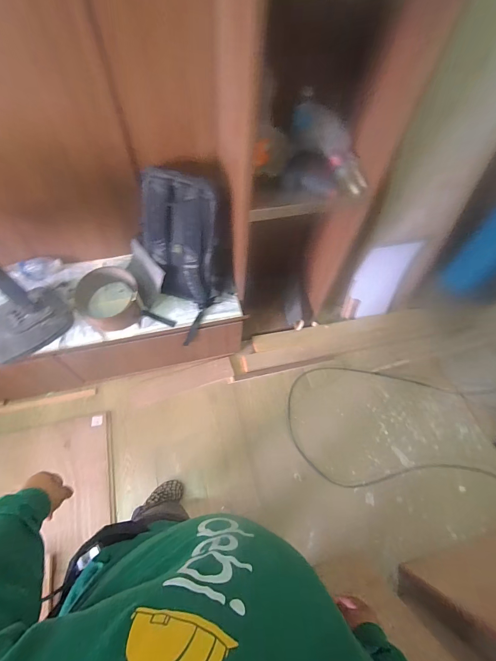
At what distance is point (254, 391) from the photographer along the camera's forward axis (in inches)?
58.59

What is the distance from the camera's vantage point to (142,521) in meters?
0.541

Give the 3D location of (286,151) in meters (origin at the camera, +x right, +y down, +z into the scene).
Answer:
(0.127, -0.594, 1.036)

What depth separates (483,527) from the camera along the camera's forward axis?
1.224 metres

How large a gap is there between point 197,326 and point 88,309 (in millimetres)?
445

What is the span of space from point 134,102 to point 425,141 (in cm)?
104.3

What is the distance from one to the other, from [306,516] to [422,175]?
4.908 feet

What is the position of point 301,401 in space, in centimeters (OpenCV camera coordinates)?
(26.5, 36.2, 149.5)

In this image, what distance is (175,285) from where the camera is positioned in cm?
121.2

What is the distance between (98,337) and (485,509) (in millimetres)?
1760

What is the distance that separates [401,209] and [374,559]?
146.3 cm

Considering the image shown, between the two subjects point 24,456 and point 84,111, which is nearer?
point 84,111

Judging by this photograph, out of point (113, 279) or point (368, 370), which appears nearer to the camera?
point (113, 279)

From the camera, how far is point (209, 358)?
1582 mm

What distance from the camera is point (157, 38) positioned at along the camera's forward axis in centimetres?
81.0

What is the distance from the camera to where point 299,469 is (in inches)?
51.41

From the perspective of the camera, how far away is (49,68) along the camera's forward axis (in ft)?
2.686

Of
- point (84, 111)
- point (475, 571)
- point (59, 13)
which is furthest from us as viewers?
point (475, 571)

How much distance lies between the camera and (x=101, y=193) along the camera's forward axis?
1103mm

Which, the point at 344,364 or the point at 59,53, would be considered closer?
the point at 59,53

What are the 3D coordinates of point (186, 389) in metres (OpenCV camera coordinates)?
(-0.310, 0.306, 1.504)

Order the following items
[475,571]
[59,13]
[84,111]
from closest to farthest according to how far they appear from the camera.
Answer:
[59,13] → [84,111] → [475,571]

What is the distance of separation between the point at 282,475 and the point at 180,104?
141.3 centimetres
